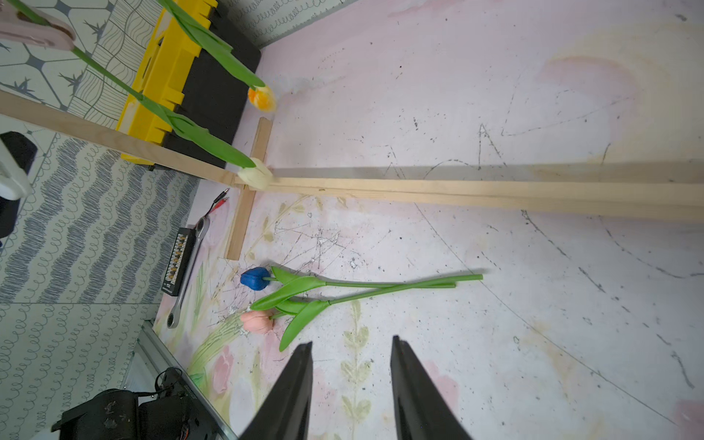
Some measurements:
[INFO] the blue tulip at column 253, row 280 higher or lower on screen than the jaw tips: higher
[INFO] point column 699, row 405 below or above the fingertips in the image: below
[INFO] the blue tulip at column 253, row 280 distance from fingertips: 319 mm
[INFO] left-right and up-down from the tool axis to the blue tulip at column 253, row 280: left 148 mm and down 163 mm
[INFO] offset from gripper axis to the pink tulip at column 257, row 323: left 131 mm and down 197 mm
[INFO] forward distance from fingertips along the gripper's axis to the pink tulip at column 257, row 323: 186 mm
